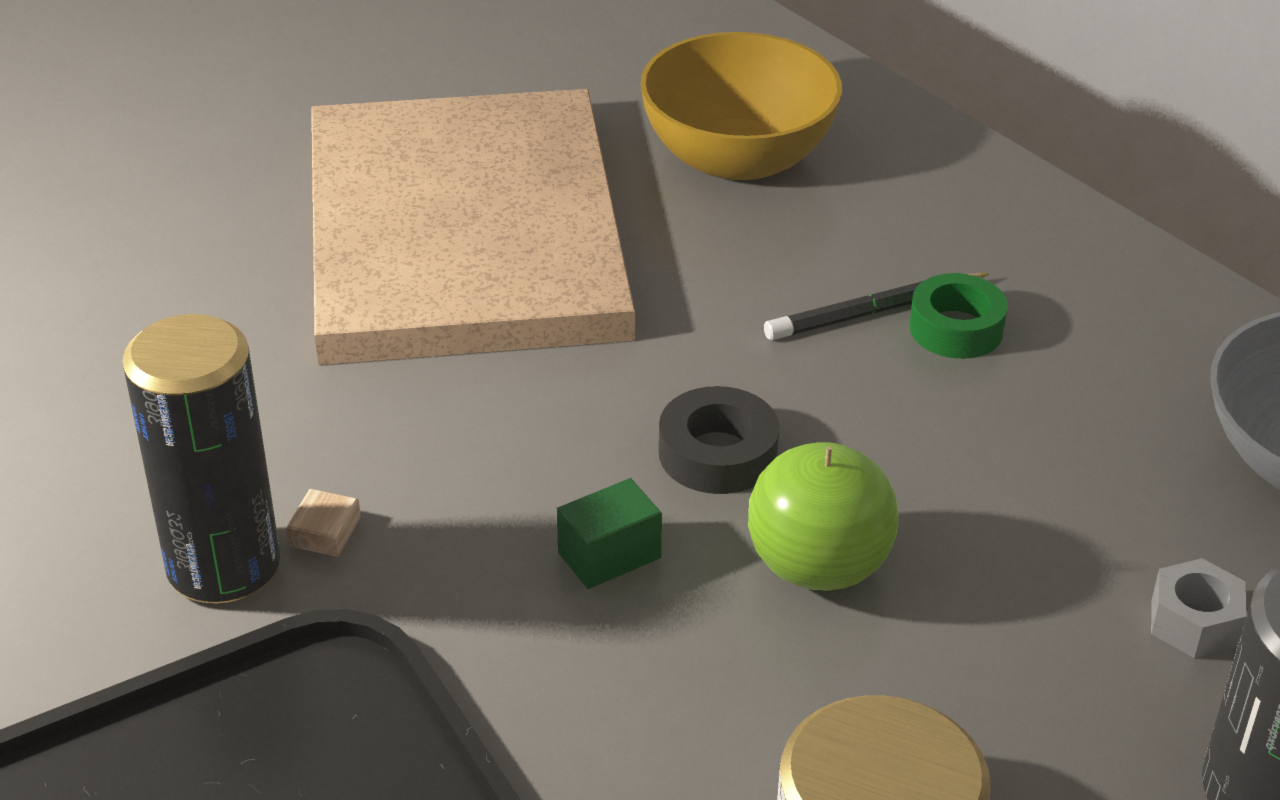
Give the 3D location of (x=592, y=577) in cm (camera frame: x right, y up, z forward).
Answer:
(-2.2, -8.2, 93.4)

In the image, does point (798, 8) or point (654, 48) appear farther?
point (798, 8)

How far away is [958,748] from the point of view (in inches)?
32.40

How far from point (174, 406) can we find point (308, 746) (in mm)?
156

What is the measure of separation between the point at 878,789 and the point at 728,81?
1.826ft

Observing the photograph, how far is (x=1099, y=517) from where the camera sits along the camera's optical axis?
97.8 centimetres

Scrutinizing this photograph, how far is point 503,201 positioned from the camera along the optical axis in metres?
1.139

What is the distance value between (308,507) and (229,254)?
0.233 m

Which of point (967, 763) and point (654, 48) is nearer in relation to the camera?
point (967, 763)

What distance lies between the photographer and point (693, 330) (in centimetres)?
108.6

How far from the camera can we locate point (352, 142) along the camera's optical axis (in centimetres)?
118.4

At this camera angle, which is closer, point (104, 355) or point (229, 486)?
point (229, 486)

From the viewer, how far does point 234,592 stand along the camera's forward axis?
92.2 cm

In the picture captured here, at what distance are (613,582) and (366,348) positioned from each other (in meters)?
0.208

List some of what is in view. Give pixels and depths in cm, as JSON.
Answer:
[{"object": "block", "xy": [323, 522], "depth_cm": 95.1}]

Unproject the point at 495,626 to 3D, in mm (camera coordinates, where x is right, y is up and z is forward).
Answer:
(-66, -103, 920)

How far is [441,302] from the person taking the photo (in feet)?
3.504

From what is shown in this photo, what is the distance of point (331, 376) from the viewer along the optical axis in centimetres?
105.5
